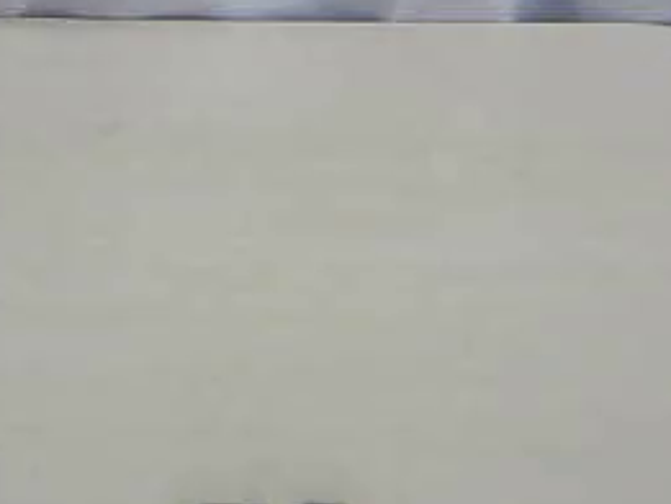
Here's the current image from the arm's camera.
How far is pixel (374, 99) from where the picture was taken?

About 612 mm.

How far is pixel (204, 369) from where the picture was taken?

About 426 mm.

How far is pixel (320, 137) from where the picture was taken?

About 575 mm.

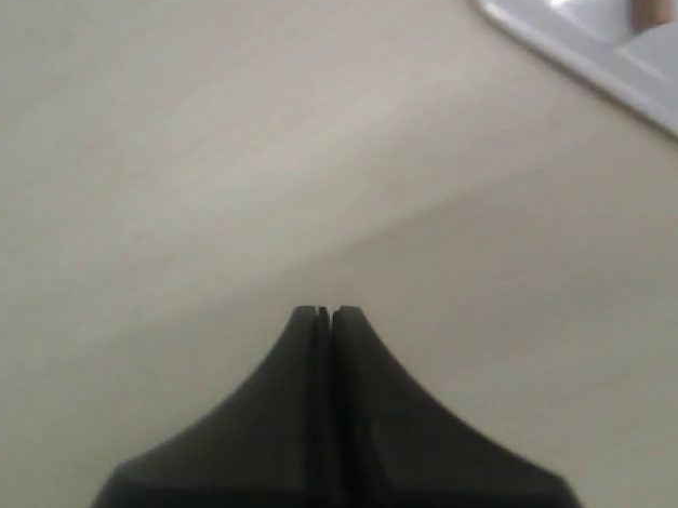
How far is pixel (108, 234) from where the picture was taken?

About 296 mm.

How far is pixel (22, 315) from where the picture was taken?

About 315 mm.

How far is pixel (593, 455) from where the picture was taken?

About 282 mm.

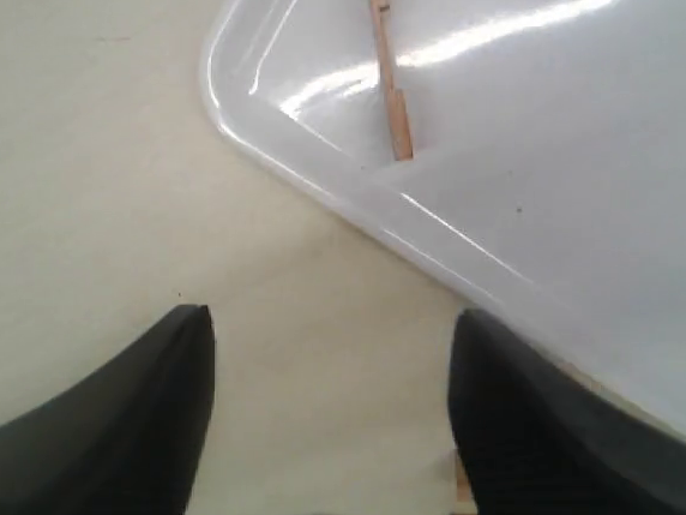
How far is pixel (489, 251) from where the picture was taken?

About 219 mm.

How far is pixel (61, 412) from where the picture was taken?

About 77 mm.

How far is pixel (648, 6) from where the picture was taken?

About 188 mm.

